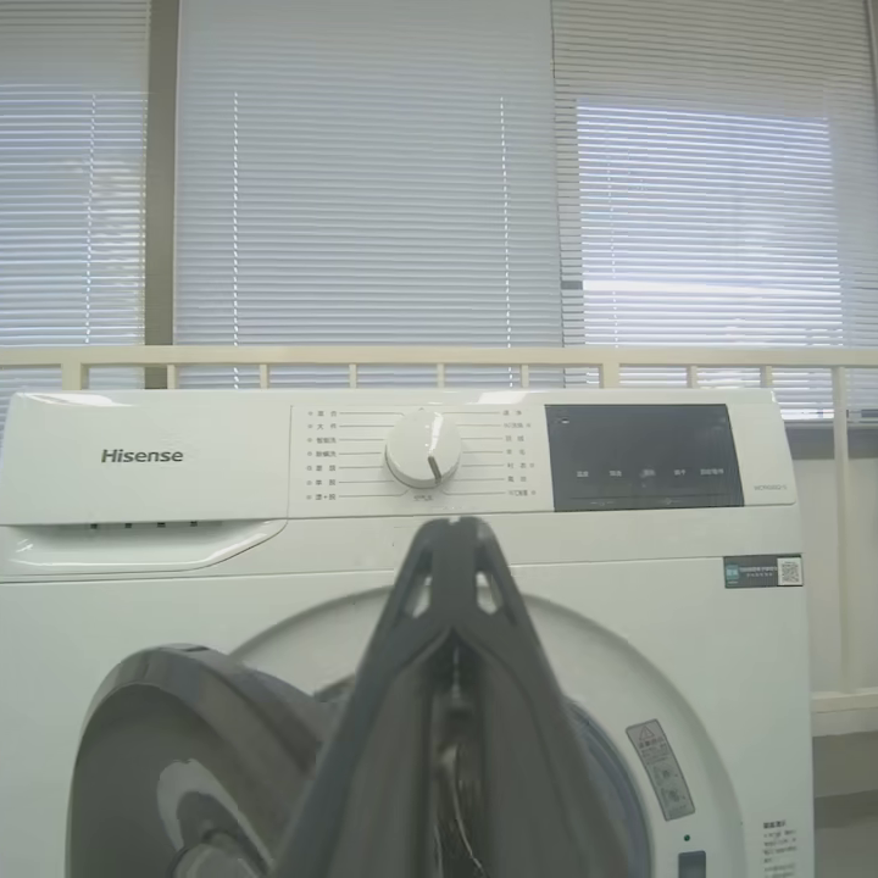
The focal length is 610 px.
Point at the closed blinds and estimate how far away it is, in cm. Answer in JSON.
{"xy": [374, 182], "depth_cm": 137.4}
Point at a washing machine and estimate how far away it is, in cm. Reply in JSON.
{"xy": [178, 572], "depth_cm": 38.9}
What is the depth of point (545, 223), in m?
1.406
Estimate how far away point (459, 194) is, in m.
1.391
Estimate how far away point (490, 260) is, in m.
1.393
